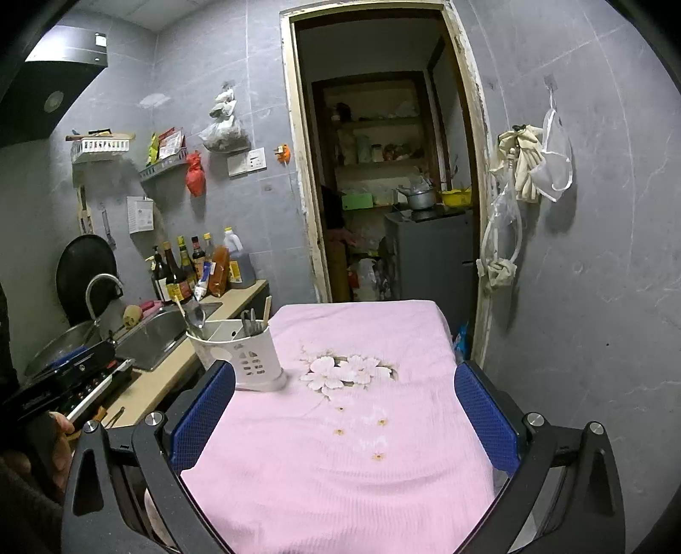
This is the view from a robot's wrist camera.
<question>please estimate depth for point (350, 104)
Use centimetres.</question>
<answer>Point (350, 104) appears at a camera distance of 187.1 centimetres.</answer>
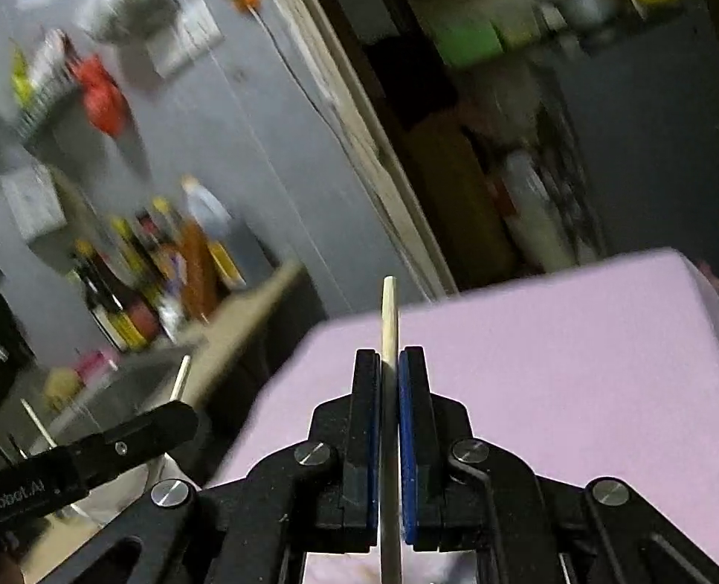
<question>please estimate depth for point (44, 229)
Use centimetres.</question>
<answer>Point (44, 229) appears at a camera distance of 86.5 centimetres.</answer>
